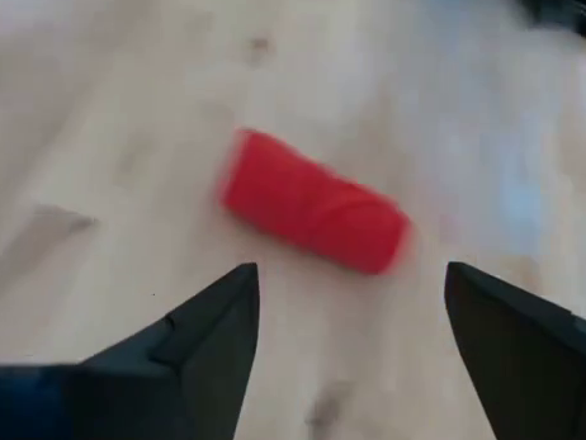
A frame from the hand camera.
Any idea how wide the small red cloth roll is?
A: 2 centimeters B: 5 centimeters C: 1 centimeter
B: 5 centimeters
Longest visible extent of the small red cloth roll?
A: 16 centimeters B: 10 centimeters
B: 10 centimeters
